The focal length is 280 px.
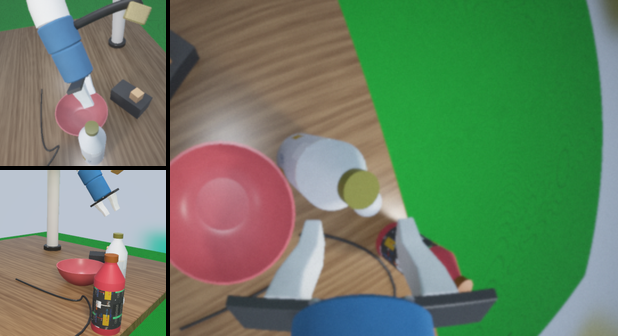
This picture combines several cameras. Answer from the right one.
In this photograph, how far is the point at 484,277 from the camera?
229.5 cm

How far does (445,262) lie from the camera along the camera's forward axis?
0.350m

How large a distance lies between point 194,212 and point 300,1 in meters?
0.307

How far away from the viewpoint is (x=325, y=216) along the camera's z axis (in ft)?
1.283

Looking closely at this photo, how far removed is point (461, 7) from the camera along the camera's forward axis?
163.3 centimetres

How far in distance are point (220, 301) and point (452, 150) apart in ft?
5.261

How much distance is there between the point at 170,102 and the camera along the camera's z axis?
0.253 meters

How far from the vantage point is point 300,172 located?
23.6cm

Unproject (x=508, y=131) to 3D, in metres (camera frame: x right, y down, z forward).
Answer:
(0.887, -0.294, 2.072)

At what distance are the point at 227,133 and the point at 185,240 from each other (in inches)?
5.63

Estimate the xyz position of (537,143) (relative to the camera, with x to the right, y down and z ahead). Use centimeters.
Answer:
(131.7, -25.2, 236.5)

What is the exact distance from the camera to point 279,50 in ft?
1.042

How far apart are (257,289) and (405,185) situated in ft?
4.239

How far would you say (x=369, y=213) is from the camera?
0.385m

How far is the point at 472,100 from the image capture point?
1.801m

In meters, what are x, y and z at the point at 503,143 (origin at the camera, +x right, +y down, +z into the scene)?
(0.840, -0.203, 2.060)
